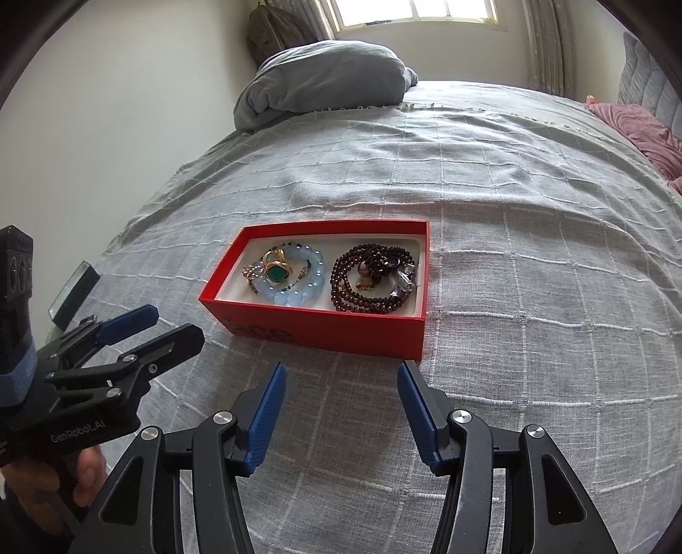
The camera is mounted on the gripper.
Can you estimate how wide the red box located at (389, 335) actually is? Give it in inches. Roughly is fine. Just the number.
4

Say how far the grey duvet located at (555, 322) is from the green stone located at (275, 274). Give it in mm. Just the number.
239

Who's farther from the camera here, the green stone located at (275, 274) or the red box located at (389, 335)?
green stone

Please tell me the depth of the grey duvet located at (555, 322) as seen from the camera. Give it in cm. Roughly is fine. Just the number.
17

